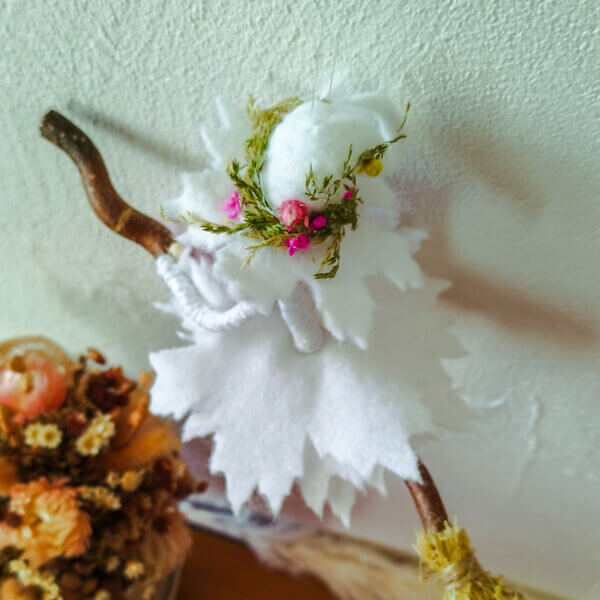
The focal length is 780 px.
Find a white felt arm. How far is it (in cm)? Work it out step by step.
Location: (198, 301)
Endpoints: (156, 268), (238, 325)
Size in the image = sqrt((238 - 156)^2 + (325 - 268)^2) = 100 px
Physical size: about 2.3 cm
Depth = focal length * physical size / size in the image = 780 * 2.3 / 100 = 17.9 cm
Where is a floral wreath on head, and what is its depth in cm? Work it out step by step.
Location: (294, 211)
Endpoints: (184, 217), (382, 169)
Size in the image = sqrt((382 - 184)^2 + (217 - 169)^2) = 204 px
Physical size: about 4.2 cm
Depth = focal length * physical size / size in the image = 780 * 4.2 / 204 = 16.1 cm
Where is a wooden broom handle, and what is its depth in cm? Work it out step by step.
Location: (163, 242)
Endpoints: (43, 125), (445, 521)
Size in the image = sqrt((445 - 43)^2 + (521 - 125)^2) = 564 px
Physical size: about 13.7 cm
Depth = focal length * physical size / size in the image = 780 * 13.7 / 564 = 18.9 cm
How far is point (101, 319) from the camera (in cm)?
26.8
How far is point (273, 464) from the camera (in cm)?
19.0
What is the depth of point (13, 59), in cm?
18.9
